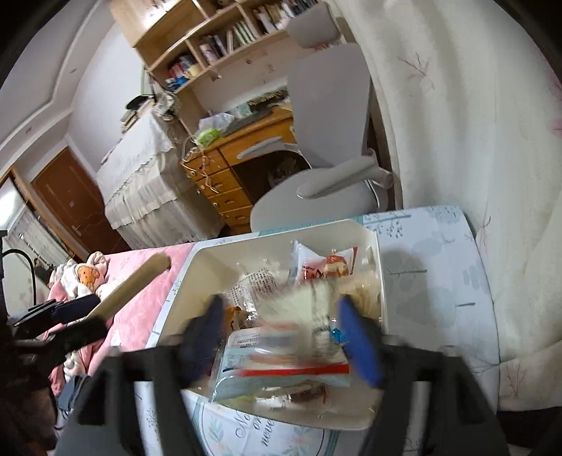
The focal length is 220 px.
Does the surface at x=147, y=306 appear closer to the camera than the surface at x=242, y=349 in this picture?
No
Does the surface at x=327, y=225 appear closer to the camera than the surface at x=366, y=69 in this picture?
Yes
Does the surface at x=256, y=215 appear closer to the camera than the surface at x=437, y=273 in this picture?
No
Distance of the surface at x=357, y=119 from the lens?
Approximately 0.527m
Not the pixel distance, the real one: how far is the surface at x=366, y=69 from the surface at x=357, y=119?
Approximately 0.159m
